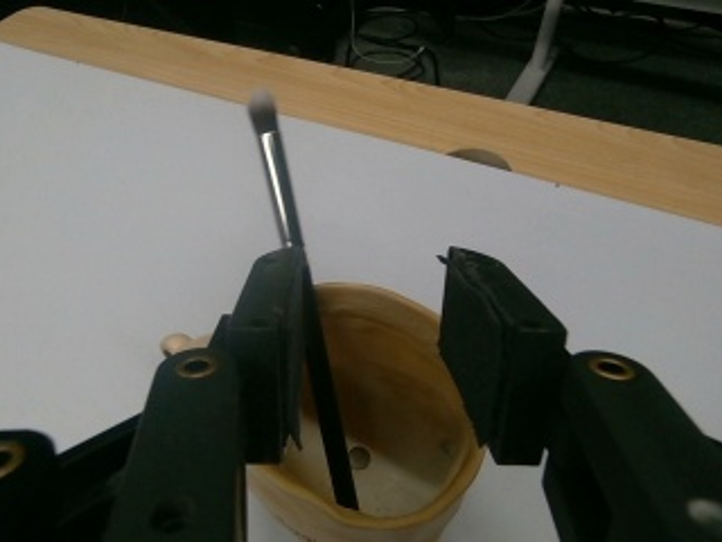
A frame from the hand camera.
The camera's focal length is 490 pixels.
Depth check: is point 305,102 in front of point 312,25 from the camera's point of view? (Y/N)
Y.

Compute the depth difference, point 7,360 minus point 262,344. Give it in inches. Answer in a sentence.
Taking point 262,344 as the reference, point 7,360 is farther away by 6.3 in.

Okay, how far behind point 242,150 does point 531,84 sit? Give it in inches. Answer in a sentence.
The distance from the camera to point 531,84 exceeds that to point 242,150 by 44.9 in.

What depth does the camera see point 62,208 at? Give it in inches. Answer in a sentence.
The distance from the camera to point 62,208 is 11.8 in.

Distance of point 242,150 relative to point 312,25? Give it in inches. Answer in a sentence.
In the real scene, point 312,25 and point 242,150 are separated by 56.2 in, point to point.

